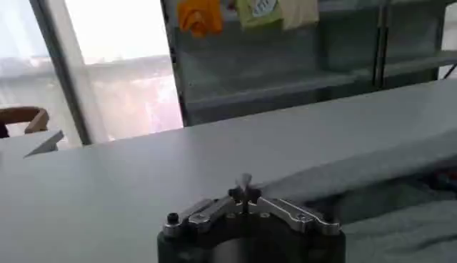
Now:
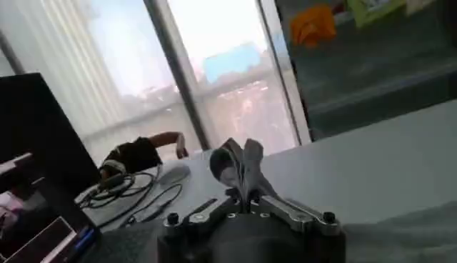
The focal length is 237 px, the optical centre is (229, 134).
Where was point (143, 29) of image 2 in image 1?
out of view
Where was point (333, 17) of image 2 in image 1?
[221, 12]
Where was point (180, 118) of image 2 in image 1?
[51, 93]
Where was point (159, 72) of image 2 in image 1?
[22, 30]
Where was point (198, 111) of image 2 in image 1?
[77, 89]
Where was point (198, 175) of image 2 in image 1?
[3, 161]
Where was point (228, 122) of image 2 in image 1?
[113, 107]
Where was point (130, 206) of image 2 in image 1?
out of view
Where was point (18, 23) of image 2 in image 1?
out of view
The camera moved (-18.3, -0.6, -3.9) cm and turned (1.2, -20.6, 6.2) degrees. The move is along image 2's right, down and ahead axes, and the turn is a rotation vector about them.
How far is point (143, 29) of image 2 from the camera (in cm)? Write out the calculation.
In image 1: out of view, so can't triangulate
Estimated depth ≈ 172.0 cm
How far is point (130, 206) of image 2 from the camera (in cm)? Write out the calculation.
In image 1: out of view, so can't triangulate
Estimated depth ≈ 64.9 cm
